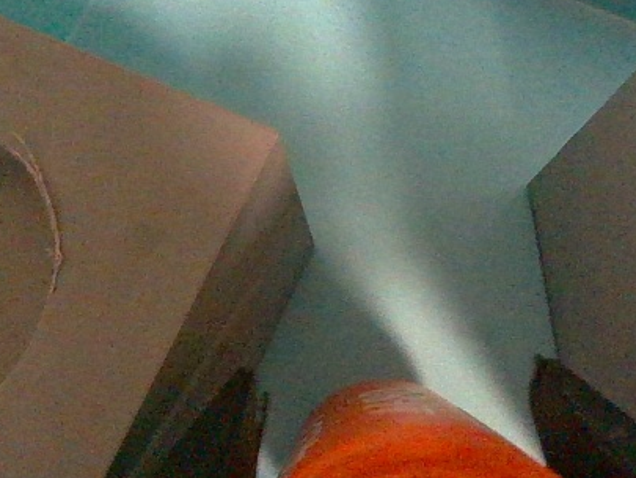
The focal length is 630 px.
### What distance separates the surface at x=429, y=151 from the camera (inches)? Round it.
7 inches

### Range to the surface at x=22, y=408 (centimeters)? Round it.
9 centimeters

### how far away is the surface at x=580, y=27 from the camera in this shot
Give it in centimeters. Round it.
18 centimeters

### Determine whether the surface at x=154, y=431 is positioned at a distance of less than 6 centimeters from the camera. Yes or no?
No

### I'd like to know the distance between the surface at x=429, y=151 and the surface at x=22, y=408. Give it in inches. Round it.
5 inches

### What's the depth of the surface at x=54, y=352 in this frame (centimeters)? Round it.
9 centimeters

